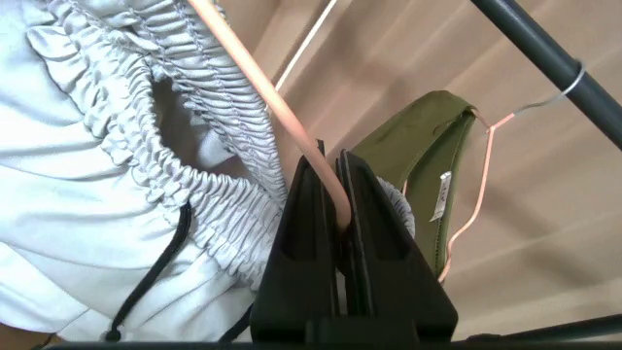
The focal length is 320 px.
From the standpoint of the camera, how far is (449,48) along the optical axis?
51.9 centimetres

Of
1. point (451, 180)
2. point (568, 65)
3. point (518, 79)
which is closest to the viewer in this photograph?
point (568, 65)

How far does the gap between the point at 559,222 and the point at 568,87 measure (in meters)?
0.48

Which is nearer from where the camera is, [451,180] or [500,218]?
[451,180]

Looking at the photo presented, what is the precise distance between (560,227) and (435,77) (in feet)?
1.32

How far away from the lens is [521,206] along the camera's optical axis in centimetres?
63.8

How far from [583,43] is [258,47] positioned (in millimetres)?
559

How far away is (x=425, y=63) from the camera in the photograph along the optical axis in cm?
55.4

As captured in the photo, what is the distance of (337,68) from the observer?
0.63 m

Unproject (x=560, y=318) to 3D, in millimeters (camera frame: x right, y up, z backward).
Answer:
(641, -360, -785)

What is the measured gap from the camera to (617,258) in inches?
24.47

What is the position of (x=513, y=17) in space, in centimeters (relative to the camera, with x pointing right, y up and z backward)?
(17.7, 13.6, -26.6)

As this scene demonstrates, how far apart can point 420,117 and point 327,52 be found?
248 mm

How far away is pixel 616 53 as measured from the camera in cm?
42.8

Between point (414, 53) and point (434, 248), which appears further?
point (414, 53)

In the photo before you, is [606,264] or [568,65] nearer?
[568,65]

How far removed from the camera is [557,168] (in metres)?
0.56

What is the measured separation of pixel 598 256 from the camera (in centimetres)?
63.5

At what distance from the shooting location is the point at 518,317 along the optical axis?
84.7cm

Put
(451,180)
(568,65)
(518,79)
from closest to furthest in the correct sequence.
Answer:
(568,65), (451,180), (518,79)

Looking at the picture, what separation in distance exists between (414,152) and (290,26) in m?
0.36

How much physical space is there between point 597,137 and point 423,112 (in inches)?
11.67

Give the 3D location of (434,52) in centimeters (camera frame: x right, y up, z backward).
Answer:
(21.8, 21.1, -53.3)
